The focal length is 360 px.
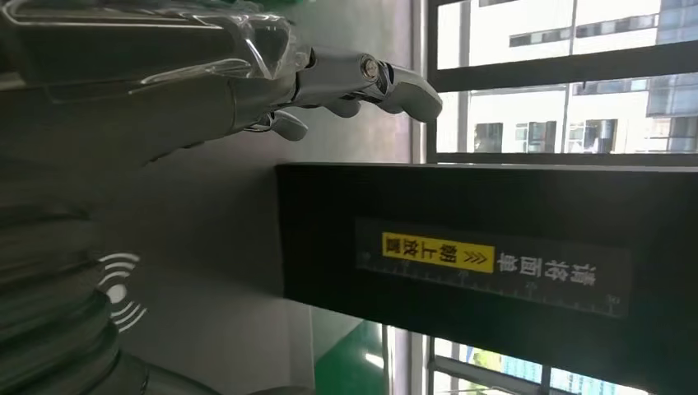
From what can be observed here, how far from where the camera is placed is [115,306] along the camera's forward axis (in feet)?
0.707

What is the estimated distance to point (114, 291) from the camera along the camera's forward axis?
21.3 cm
